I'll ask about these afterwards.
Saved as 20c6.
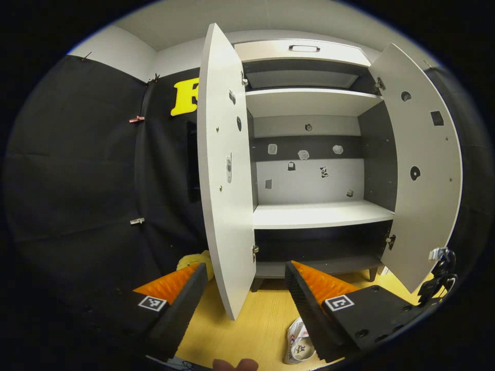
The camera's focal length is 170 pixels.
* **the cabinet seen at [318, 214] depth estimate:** 50.6 cm.
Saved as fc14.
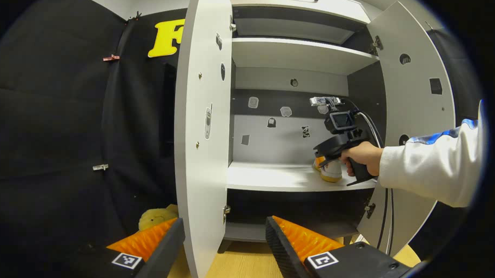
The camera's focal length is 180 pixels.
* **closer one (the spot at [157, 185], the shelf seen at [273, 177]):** The shelf seen at [273, 177].
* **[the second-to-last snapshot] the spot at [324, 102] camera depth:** 47.8 cm.
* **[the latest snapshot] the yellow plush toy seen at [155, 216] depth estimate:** 54.1 cm.
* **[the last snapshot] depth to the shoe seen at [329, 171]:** 45.4 cm.
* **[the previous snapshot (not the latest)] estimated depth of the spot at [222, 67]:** 25.8 cm.
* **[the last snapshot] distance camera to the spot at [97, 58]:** 58.8 cm.
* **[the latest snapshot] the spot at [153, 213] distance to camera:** 56.5 cm.
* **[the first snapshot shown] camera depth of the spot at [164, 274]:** 93.1 cm.
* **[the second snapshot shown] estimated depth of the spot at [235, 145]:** 71.2 cm.
